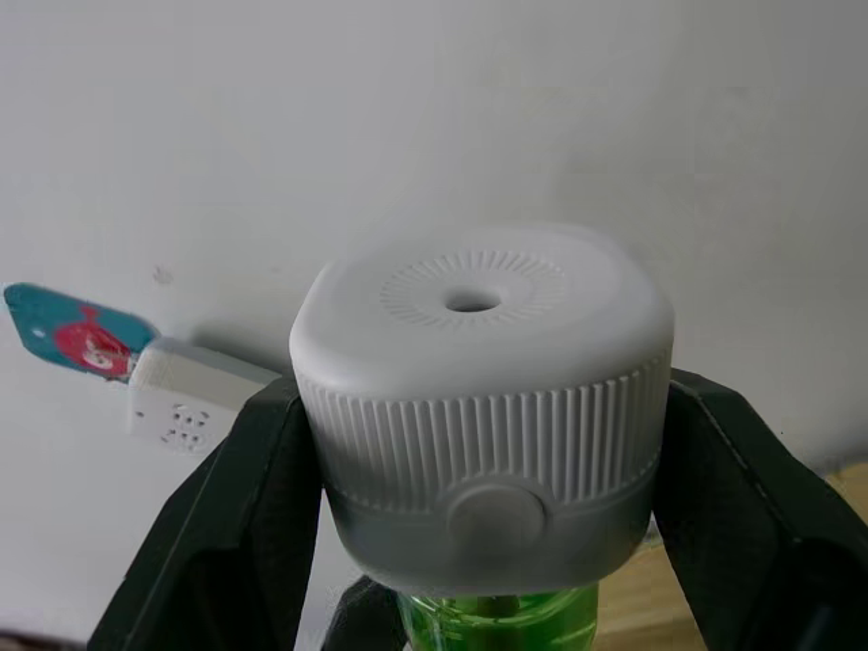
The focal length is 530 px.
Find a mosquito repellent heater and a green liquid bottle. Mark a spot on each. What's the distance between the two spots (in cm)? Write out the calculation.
Mosquito repellent heater: at (483, 365), depth ≈ 6.5 cm
Green liquid bottle: at (559, 620), depth ≈ 8.2 cm
Offset across the image ≈ 4.3 cm
Depth offset = 8.2 − 6.5 = 1.7 cm
Total distance = √(offset across the image² + depth offset²) = √(4.3² + 1.7²) = 4.6 cm
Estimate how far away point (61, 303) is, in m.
0.27
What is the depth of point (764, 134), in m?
0.18
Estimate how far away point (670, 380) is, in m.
0.08
